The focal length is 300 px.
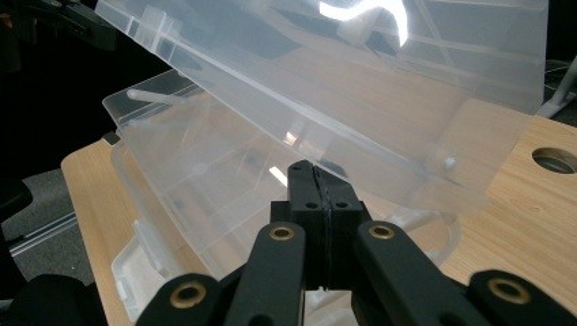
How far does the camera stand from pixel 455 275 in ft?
0.930

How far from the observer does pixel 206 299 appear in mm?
52

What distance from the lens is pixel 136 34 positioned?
0.197 meters

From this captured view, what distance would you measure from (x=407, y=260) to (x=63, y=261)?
1.399 m

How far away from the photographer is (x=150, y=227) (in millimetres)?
249

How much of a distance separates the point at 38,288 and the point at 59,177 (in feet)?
4.618

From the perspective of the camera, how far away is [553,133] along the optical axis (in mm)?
405

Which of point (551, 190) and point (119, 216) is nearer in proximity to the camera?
point (551, 190)

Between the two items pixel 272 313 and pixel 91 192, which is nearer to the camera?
pixel 272 313

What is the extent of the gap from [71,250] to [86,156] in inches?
34.40

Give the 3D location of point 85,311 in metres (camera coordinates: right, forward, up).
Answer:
(-0.223, 0.322, -0.164)

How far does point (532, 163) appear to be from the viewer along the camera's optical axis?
1.218 ft

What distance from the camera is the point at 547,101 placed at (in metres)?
1.452

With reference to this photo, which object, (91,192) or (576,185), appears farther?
(91,192)

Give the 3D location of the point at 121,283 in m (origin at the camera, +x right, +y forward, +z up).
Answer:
(-0.138, 0.244, -0.100)

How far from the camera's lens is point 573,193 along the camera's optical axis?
33.3 cm

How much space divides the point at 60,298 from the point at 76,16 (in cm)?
30.3

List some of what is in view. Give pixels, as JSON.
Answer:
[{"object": "tilted lid", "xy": [353, 82]}]
